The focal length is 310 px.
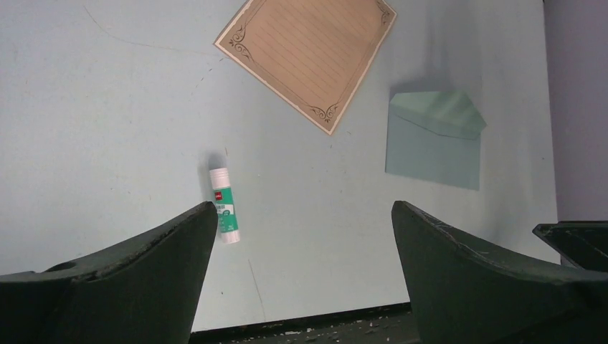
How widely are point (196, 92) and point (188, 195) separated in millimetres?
116

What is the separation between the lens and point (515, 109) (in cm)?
62.9

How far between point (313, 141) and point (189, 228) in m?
0.305

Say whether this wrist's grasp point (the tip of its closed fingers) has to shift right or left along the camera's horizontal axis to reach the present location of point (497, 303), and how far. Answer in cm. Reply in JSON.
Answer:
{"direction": "right", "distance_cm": 4.5}

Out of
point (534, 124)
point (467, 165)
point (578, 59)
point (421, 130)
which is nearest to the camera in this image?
point (421, 130)

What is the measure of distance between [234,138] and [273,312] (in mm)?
211

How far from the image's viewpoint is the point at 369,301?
42.6 centimetres

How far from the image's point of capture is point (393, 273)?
449 millimetres

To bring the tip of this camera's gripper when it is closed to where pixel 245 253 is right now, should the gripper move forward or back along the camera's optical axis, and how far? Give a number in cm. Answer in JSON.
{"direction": "forward", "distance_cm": 20.7}

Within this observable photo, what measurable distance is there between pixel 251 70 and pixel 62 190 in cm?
23.5

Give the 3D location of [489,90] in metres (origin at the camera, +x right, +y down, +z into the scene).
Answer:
(0.356, -0.159, 0.595)

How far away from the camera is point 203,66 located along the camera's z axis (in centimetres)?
35.6

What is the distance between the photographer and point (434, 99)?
0.490m

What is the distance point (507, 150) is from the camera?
1.982 ft

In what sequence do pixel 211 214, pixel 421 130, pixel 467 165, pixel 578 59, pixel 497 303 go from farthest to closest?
1. pixel 578 59
2. pixel 467 165
3. pixel 421 130
4. pixel 211 214
5. pixel 497 303

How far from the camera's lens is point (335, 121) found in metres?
0.429

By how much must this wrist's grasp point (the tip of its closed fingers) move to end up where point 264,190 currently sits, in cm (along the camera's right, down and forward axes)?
(-4.9, 0.3, 22.5)

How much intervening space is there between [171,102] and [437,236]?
31.9 cm

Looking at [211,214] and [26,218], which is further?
[26,218]

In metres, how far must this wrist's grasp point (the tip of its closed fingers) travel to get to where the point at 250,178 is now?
0.228

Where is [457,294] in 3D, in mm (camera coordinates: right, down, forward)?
(43, 35, 87)

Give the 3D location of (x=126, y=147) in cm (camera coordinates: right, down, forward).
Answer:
(-18.4, -2.6, 31.3)

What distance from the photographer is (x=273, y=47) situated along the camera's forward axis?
397 mm

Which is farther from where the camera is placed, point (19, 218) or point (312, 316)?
point (312, 316)

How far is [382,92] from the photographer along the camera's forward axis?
473mm

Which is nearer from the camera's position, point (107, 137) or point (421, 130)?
point (107, 137)

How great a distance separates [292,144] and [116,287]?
33.1 cm
